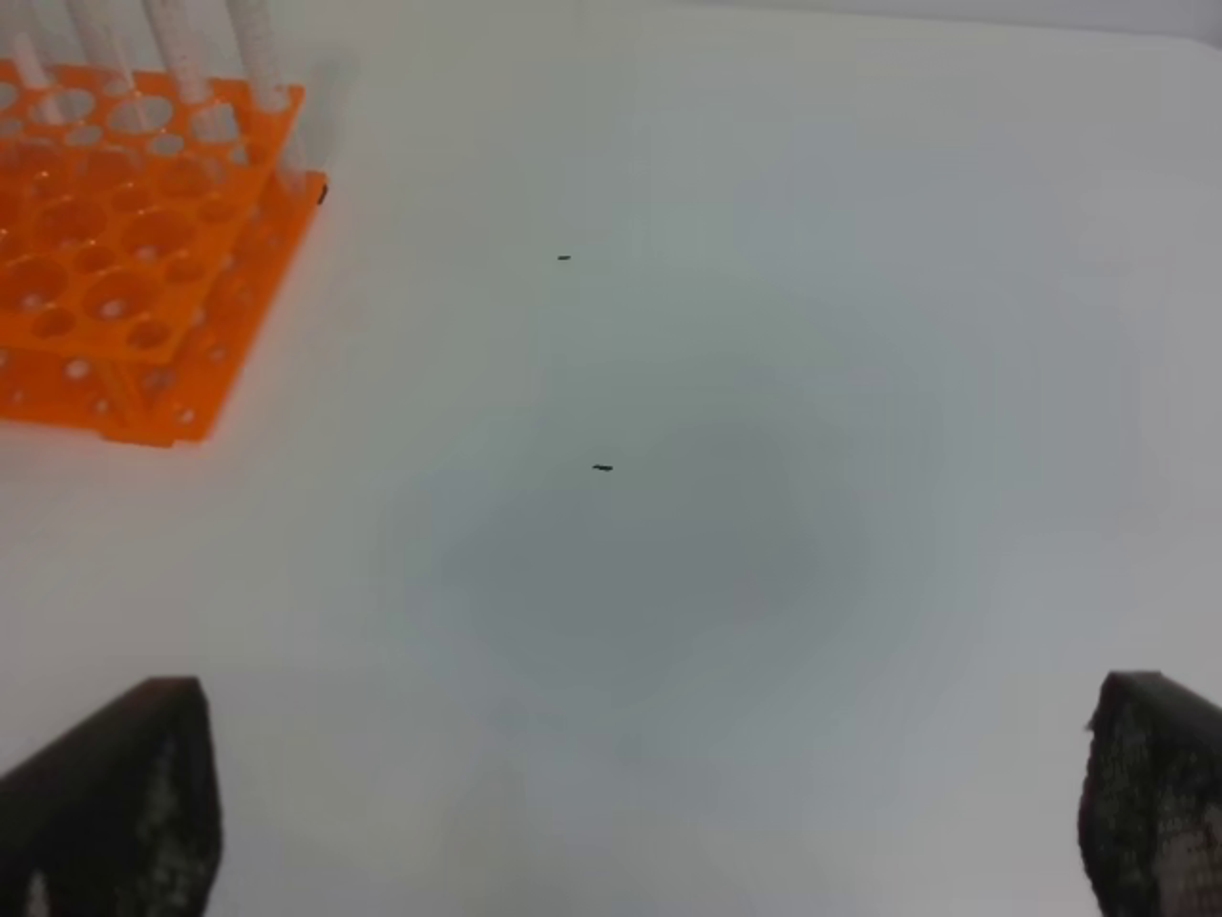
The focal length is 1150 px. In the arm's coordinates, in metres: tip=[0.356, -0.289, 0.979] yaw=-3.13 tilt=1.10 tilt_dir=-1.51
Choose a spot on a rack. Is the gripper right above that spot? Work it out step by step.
Rack: at (117, 289)
Where the gripper would land: below the picture
Gap right in the picture ≈ -0.211 m
Gap up in the picture ≈ 0.294 m
Picture right, in the arm's axes = (cos(yaw), sin(yaw)) = (cos(-3.13), sin(-3.13)) = (-1.000, -0.012)
Picture up, in the arm's axes = (-sin(yaw), cos(yaw)) = (0.012, -1.000)
Move = gap right · picture right + gap up · picture up = -0.211 · (-1.000, -0.012) + 0.294 · (0.012, -1.000) = (0.215, -0.291) m
Goal = tip + move = (0.356, -0.289) + (0.215, -0.291) = (0.571, -0.580) m
Distance to move = √(0.215² + (-0.291)²) = 0.362 m
Lined up (within 0.02 m)? 0.362 ≥ 0.02, so no
